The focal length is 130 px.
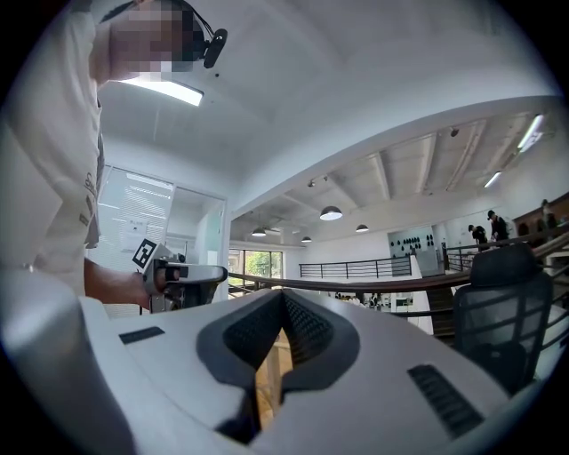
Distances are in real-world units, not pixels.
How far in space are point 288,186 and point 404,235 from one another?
7.157m

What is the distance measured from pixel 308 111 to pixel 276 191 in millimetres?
1306

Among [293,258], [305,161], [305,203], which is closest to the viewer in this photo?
[305,161]

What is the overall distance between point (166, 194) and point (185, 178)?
444 millimetres

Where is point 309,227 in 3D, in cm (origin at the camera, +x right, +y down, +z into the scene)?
(129.1, 17.3, 720.7)

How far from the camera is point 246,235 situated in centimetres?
589.1

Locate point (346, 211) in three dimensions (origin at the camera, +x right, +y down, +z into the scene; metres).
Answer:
(2.886, -0.615, 6.106)

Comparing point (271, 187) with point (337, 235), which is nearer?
point (271, 187)

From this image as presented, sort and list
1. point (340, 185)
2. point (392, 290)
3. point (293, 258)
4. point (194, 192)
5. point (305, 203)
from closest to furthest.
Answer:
point (392, 290)
point (194, 192)
point (340, 185)
point (305, 203)
point (293, 258)

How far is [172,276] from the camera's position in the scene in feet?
0.604

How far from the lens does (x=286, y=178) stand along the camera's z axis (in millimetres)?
1610

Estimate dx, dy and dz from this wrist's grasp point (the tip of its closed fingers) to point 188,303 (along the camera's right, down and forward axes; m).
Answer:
(-0.190, 0.106, 0.106)

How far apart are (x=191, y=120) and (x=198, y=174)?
3.509 ft

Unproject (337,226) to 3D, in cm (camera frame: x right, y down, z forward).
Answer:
(258.7, 7.1, 651.8)

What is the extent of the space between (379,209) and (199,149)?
6971mm

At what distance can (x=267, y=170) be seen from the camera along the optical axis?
78.71 inches

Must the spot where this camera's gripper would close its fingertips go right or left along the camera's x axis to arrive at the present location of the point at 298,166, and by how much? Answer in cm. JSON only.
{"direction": "right", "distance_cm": 15.1}

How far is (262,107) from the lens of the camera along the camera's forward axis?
1839 mm

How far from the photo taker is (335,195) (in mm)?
4894

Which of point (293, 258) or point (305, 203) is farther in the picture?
point (293, 258)

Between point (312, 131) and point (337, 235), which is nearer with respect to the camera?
point (312, 131)

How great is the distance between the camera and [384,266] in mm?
5185

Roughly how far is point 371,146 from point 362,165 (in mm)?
3103

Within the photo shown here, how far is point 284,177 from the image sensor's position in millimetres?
1652

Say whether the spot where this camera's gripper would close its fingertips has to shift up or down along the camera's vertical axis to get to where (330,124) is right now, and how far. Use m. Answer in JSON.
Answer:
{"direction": "up", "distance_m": 1.190}

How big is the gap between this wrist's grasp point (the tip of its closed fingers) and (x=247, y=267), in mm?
7103

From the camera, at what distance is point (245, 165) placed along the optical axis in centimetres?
265.2
